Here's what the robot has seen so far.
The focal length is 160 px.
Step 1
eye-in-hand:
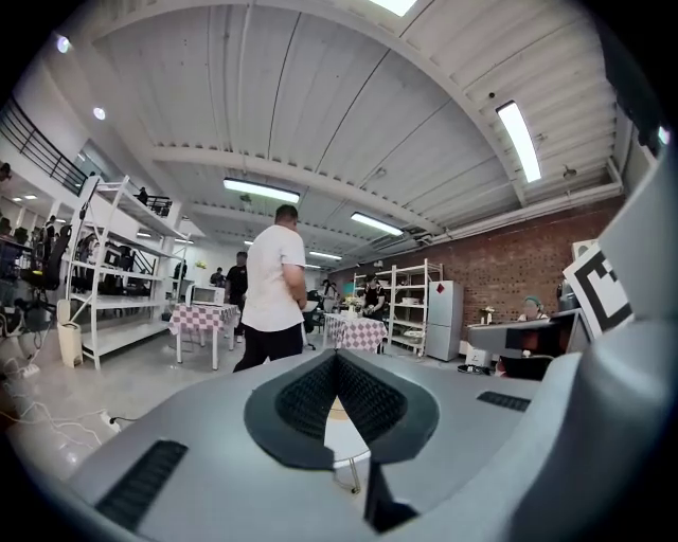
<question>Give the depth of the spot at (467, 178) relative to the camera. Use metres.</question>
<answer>about 1.69 m</answer>
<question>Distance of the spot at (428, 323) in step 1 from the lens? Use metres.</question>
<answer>about 2.75 m</answer>
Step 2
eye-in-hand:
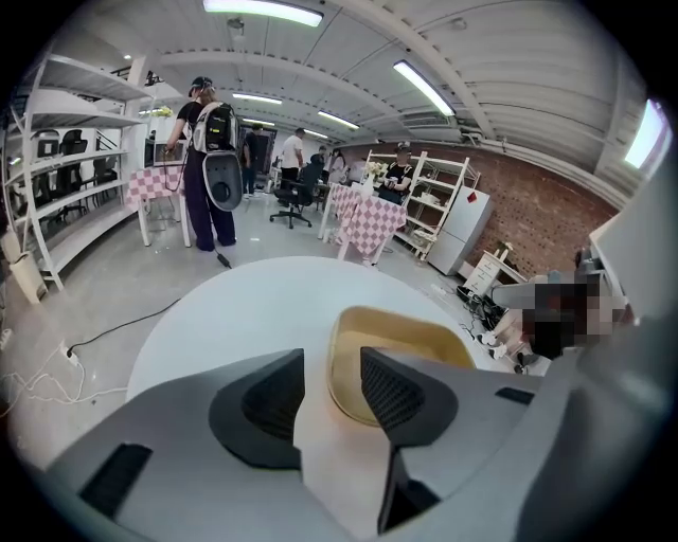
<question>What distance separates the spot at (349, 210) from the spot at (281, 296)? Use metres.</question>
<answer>about 1.31 m</answer>
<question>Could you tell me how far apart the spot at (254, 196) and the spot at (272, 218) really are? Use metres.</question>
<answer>about 1.95 m</answer>
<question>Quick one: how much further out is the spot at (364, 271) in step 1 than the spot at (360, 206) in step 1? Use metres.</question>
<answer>about 2.76 m</answer>
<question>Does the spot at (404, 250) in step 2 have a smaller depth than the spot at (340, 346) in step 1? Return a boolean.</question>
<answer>false</answer>
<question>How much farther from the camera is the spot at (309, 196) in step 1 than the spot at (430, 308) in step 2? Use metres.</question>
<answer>2.51 m</answer>
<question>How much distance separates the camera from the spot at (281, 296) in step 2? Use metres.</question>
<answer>about 0.25 m</answer>
